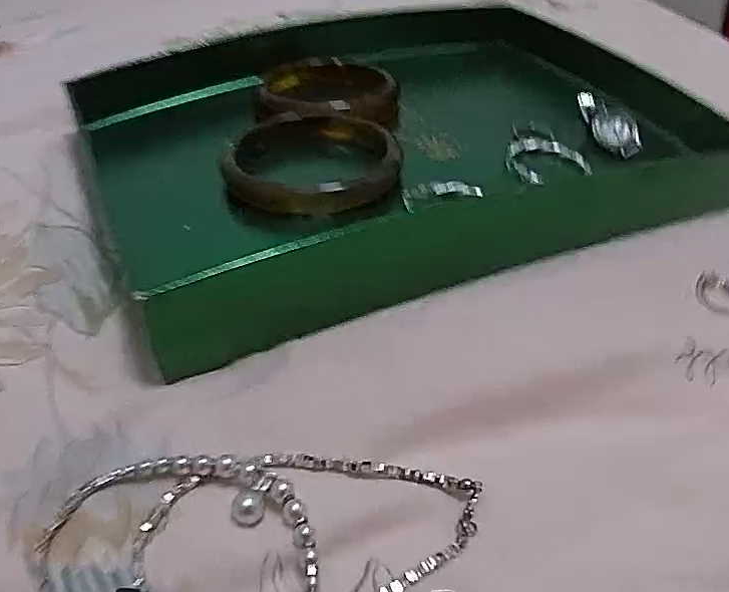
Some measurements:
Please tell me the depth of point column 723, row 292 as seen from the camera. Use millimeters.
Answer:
Its depth is about 213 mm.
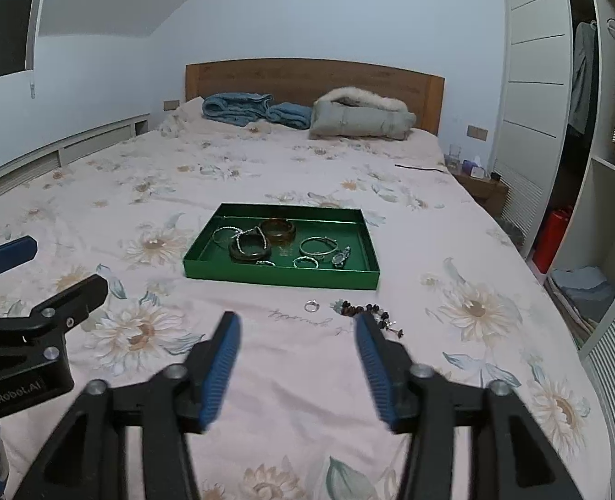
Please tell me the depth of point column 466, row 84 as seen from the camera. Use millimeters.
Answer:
Its depth is about 1439 mm.
